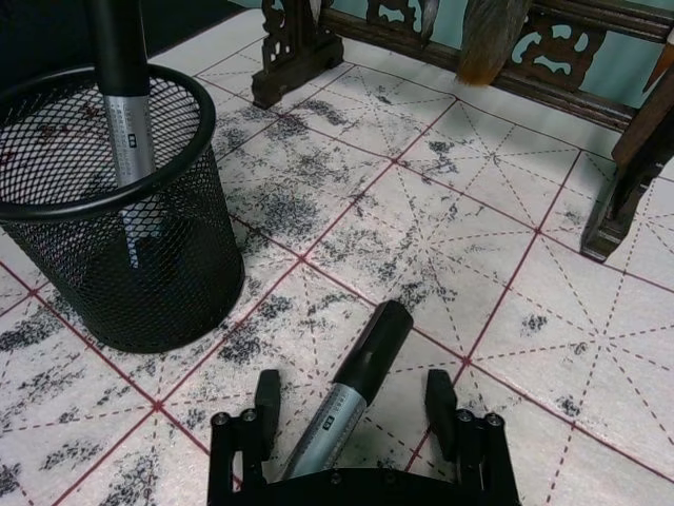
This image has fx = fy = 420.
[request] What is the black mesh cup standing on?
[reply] It is standing on white paper printed with a red grid.
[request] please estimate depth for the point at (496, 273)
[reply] 22.6cm
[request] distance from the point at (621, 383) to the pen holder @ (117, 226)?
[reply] 21.9cm
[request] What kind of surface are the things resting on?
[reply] White practice paper with red grid lines and dark ink smudges
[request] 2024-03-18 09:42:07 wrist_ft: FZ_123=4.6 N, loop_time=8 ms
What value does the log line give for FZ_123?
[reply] The log line gives FZ_123 as 4.6 N.
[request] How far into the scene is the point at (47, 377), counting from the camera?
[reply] 18.5cm
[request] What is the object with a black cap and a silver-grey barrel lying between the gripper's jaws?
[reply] It is a marker pen.
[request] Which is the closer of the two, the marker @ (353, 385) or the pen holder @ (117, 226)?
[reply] The pen holder
